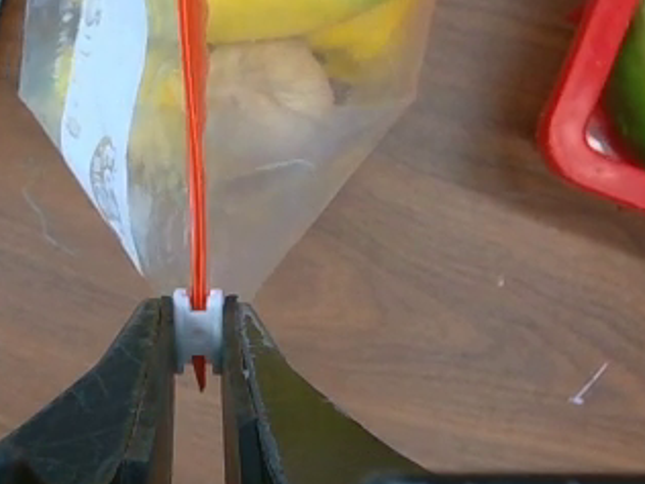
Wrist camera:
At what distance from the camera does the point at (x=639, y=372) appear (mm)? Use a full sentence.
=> Along the camera's viewing axis, the point at (x=639, y=372) is 386 mm out.
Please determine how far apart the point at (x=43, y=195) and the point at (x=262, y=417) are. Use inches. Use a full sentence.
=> Going straight from the point at (x=43, y=195) to the point at (x=262, y=417) covers 12.3 in.
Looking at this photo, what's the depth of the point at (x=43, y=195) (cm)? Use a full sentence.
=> The z-distance from the camera to the point at (x=43, y=195) is 37.3 cm.
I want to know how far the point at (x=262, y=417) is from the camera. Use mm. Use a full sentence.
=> Looking through the camera, the point at (x=262, y=417) is about 90 mm away.
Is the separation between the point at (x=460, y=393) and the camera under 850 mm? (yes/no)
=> yes
